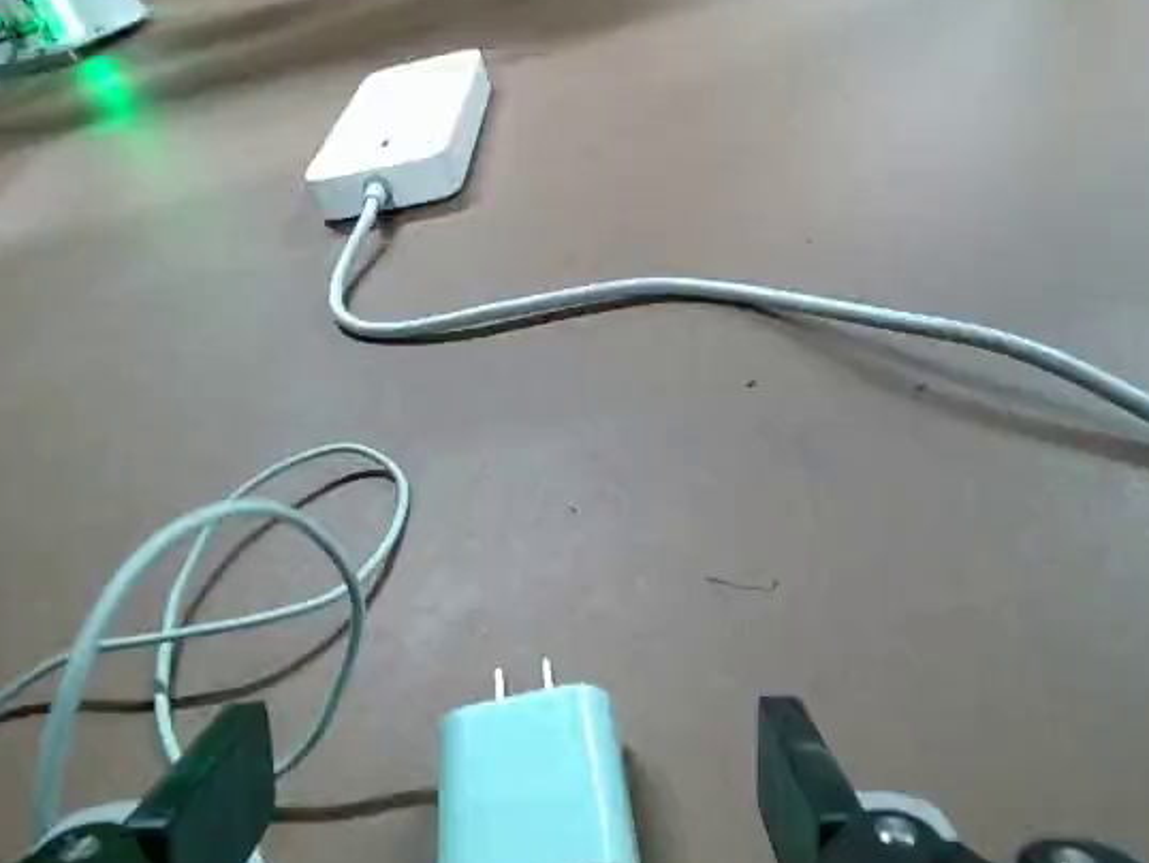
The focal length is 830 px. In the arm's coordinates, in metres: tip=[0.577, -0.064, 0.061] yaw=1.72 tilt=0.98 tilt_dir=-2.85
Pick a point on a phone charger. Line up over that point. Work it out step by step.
Phone charger: at (541, 806)
Going straight down, the gripper lands at: (561, 785)
Offset right in the image ≈ -0.005 m
Offset up in the image ≈ -0.004 m
Image right, in the arm's axes = (cos(yaw), sin(yaw)) = (cos(1.72), sin(1.72)) = (-0.149, 0.989)
Image up, in the arm's axes = (-sin(yaw), cos(yaw)) = (-0.989, -0.149)
Move = offset right × image right + offset up × image up = -0.005 × (-0.149, 0.989) + (-0.004) × (-0.989, -0.149) = (0.005, -0.004) m
Goal = tip + move = (0.577, -0.064) + (0.005, -0.004) = (0.582, -0.068) m
Distance to move = √(0.005² + (-0.004)²) = 0.006 m
Lined up before the move (within 0.02 m)? 0.006 < 0.02, so yes
